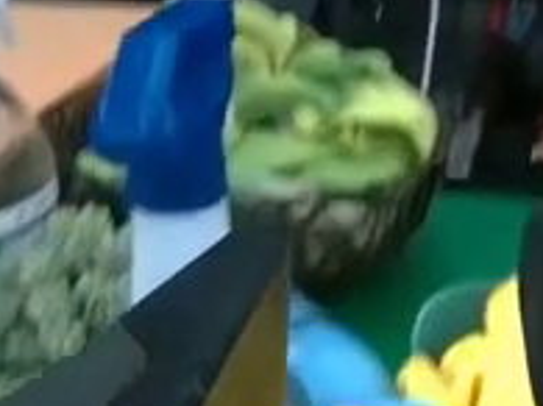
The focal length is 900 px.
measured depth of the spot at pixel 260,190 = 57 centimetres.
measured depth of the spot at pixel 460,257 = 72 centimetres.
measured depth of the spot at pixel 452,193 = 82 centimetres.
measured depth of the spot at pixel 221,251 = 10 centimetres.
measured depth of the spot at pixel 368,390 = 38 centimetres.
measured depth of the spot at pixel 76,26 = 132 centimetres.
